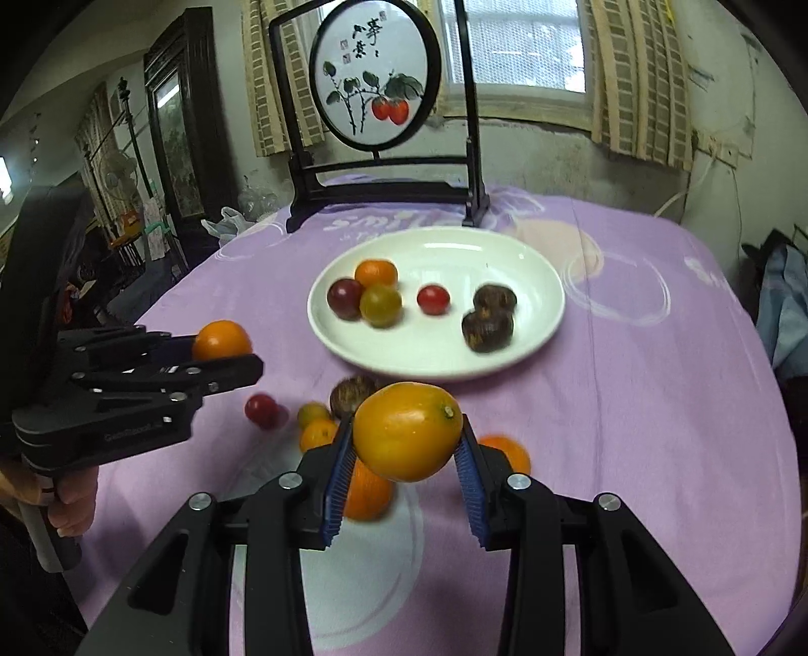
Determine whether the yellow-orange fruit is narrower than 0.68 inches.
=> No.
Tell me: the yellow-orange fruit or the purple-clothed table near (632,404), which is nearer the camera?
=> yellow-orange fruit
